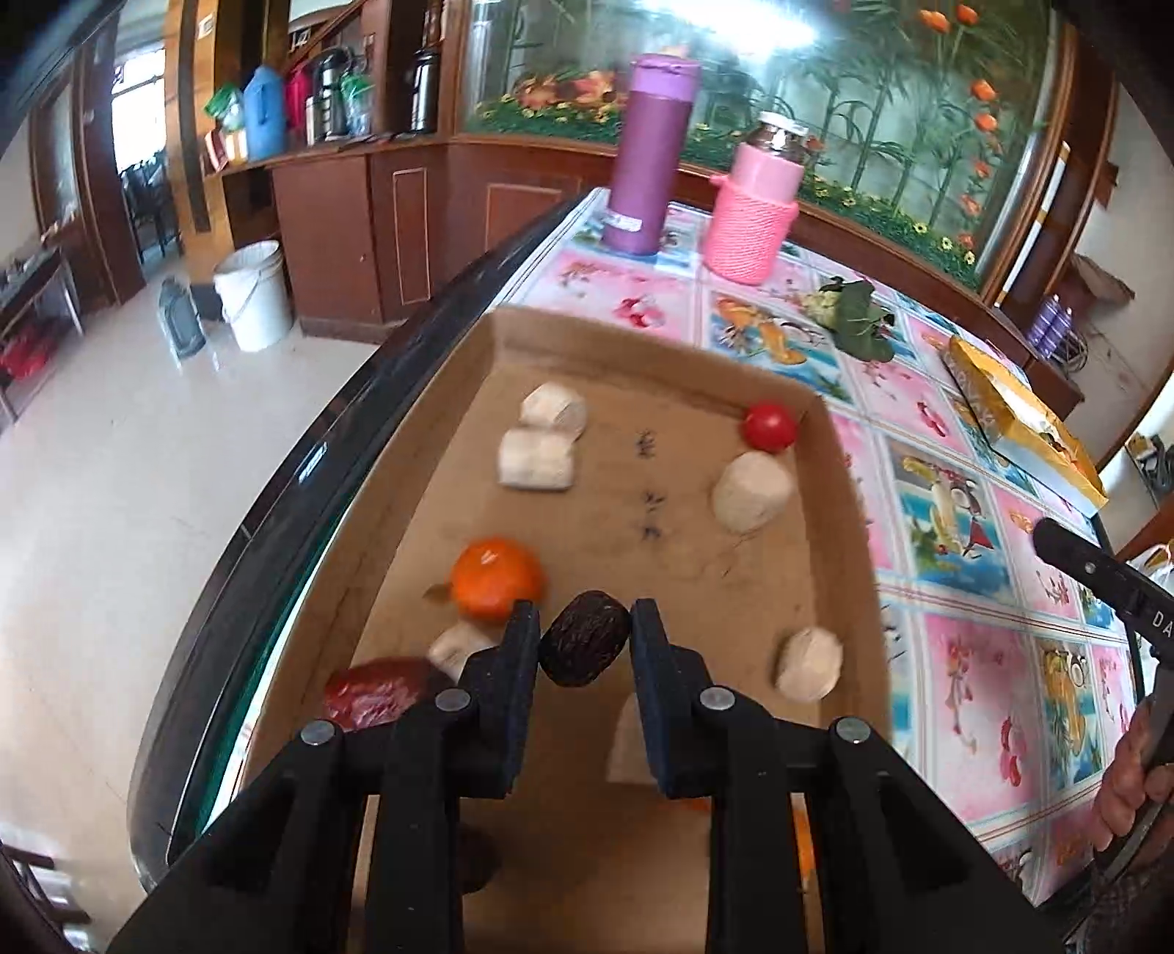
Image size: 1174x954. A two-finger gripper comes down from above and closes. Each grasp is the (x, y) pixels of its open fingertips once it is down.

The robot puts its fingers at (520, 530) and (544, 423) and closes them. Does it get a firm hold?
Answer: No

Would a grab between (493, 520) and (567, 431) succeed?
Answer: No

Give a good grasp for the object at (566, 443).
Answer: [[455, 473], [608, 470]]

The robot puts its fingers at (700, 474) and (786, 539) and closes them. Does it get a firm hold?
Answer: Yes

